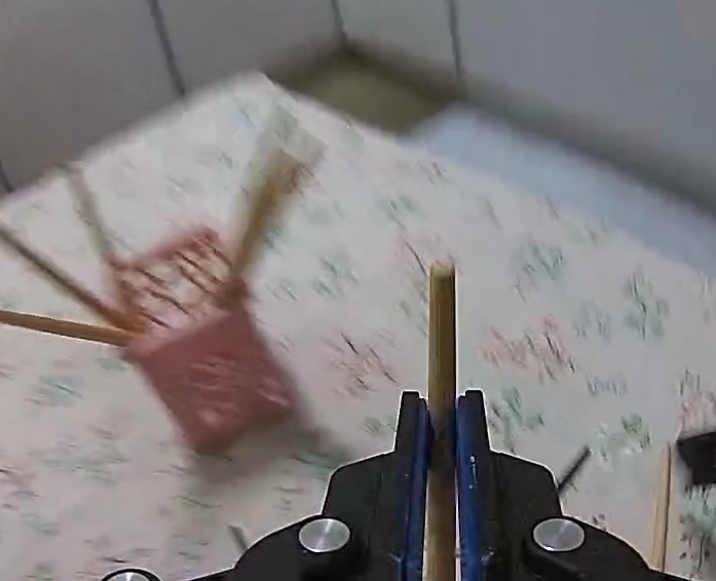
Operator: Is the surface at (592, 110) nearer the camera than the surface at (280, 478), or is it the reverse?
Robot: The surface at (280, 478).
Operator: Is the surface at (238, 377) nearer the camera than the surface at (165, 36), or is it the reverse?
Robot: The surface at (238, 377).
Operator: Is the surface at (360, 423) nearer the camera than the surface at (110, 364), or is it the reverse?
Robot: The surface at (360, 423).
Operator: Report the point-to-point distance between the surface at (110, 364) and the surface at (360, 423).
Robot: Roughly 7.6 inches.
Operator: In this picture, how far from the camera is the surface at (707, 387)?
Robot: Roughly 12.6 inches.
